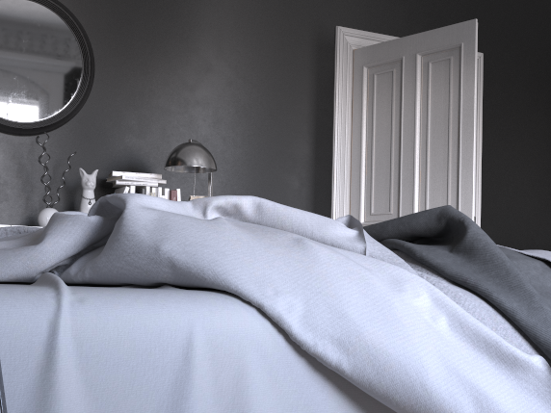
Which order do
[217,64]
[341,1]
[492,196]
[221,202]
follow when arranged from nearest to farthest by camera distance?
[221,202] → [217,64] → [341,1] → [492,196]

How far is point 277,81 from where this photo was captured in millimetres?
6151

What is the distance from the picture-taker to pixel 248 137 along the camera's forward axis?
600 centimetres

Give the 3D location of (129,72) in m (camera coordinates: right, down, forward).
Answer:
(-0.96, -0.88, 5.63)

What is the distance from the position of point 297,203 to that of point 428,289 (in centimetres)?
433

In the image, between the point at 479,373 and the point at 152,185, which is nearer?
the point at 479,373

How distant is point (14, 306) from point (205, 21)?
15.3ft

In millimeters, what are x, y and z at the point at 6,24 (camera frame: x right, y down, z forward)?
(-1650, -1114, 5252)

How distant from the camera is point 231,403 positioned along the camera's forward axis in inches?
63.9

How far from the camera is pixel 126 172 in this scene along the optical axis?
525 centimetres

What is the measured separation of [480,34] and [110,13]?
3.11 metres

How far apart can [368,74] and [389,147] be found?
0.60 metres

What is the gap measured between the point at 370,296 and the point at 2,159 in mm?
3948

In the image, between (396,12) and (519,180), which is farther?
(519,180)

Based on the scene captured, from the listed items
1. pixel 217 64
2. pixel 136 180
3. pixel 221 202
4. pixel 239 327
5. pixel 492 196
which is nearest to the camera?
pixel 239 327

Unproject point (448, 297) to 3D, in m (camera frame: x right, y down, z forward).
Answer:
(0.37, 0.19, 1.82)

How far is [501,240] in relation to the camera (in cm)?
703

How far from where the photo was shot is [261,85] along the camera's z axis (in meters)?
6.08

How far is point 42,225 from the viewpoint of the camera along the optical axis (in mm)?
4961

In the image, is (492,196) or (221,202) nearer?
(221,202)

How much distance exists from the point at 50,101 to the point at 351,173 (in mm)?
2258

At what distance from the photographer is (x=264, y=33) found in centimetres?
612

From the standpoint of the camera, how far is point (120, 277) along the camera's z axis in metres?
1.82
